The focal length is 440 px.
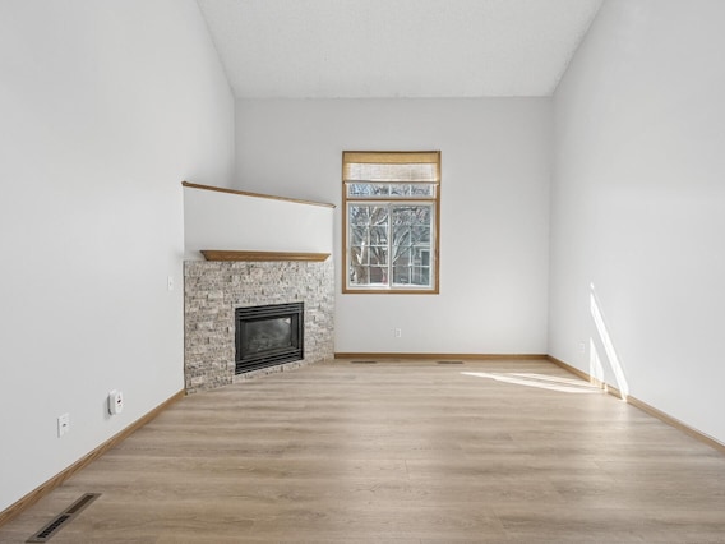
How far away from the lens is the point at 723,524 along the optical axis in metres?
2.11

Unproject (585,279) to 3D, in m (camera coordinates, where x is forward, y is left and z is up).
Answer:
(4.88, -2.44, -0.08)

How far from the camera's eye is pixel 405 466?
2.68 m

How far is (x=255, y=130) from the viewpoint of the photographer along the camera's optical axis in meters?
5.84

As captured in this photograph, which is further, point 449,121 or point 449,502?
point 449,121

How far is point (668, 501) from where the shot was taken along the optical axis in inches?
91.2

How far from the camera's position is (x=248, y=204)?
15.5ft

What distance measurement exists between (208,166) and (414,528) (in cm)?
415

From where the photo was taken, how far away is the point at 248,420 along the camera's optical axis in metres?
3.51

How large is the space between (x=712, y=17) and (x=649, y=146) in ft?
3.24

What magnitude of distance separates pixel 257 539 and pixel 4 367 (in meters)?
1.41

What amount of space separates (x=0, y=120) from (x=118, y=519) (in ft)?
6.36

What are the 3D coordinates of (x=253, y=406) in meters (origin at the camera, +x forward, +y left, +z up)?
(3.89, 0.96, -1.18)

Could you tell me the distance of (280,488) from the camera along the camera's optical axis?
2.41 m

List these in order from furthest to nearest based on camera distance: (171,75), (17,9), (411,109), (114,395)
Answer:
(411,109), (171,75), (114,395), (17,9)

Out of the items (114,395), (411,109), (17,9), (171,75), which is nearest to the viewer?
(17,9)

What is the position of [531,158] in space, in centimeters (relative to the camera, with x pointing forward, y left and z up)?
(582, -221, 148)

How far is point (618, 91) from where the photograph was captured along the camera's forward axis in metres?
4.25

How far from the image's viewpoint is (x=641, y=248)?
3.88 meters

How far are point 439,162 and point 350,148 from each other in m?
1.19

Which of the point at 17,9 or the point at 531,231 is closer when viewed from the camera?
the point at 17,9

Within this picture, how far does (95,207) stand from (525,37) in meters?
4.78
